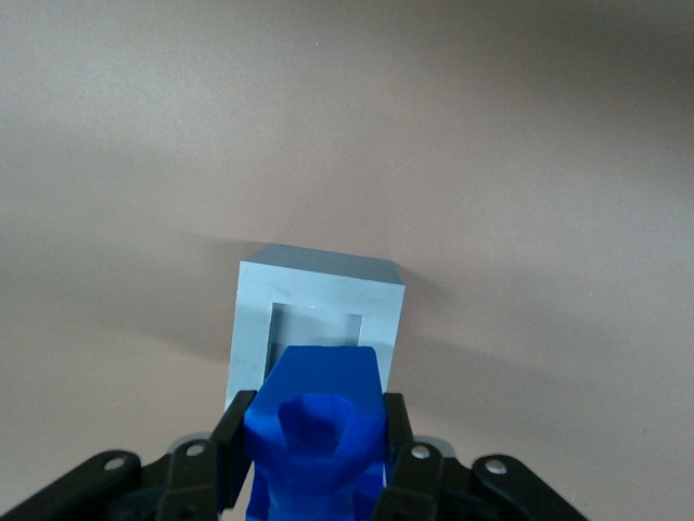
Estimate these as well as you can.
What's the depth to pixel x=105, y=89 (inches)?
Approximately 11.2 in.
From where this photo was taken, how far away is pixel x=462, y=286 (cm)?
It's 30.8 cm away.
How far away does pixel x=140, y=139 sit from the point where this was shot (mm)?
289 mm.
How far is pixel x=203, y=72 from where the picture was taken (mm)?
That's 282 mm.
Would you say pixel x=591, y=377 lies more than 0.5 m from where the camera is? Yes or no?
no
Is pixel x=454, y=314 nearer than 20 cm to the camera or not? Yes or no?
no
